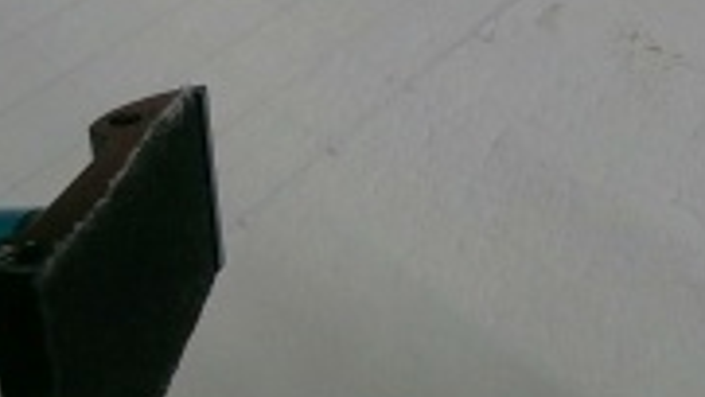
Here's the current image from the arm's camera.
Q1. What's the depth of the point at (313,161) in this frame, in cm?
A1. 17.3 centimetres.

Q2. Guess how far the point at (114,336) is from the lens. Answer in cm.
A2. 7.7 centimetres.

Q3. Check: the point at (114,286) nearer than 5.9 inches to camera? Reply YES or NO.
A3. YES.

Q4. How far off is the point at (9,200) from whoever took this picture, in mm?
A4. 170 millimetres.

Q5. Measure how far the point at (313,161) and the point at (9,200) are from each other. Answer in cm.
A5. 5.8 centimetres.

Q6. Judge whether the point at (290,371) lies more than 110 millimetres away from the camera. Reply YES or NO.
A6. YES.

